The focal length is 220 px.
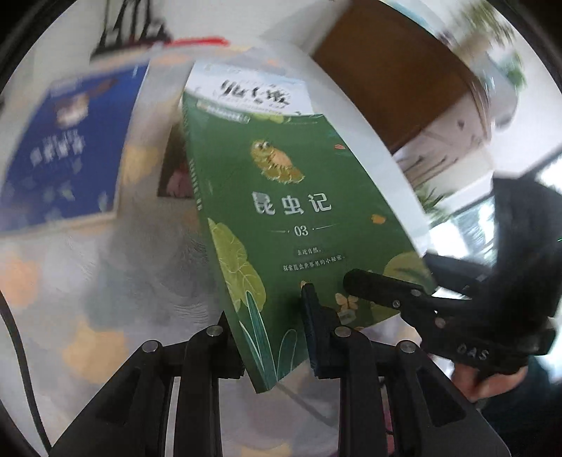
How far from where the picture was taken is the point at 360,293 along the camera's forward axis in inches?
4.69

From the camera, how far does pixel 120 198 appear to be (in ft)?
0.43

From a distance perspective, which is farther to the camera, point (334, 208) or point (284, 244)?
point (334, 208)

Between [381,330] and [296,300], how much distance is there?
0.13m

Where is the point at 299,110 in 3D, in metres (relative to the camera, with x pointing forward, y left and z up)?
(0.258, -0.028, 0.168)

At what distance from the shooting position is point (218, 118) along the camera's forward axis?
0.15 metres

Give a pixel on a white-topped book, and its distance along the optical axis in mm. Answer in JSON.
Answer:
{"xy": [252, 95], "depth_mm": 233}

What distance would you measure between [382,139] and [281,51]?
0.29 meters

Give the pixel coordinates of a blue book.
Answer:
(66,155)

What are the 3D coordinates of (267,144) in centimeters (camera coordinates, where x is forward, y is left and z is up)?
(17.0, 0.9, 7.5)

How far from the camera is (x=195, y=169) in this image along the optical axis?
0.382ft

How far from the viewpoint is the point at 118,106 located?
0.15 metres

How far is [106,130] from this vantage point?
0.450 ft

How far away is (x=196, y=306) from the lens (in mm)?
133

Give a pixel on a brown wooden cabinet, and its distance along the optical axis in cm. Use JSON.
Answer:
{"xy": [393, 70], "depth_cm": 29.3}

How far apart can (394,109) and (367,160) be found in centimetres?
18.1

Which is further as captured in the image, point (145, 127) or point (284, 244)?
point (145, 127)

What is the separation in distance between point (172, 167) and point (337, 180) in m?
0.14

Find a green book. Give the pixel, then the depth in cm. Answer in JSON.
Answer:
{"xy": [292, 218], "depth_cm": 14.6}

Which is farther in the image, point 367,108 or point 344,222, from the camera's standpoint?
point 367,108

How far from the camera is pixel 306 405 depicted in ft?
0.44
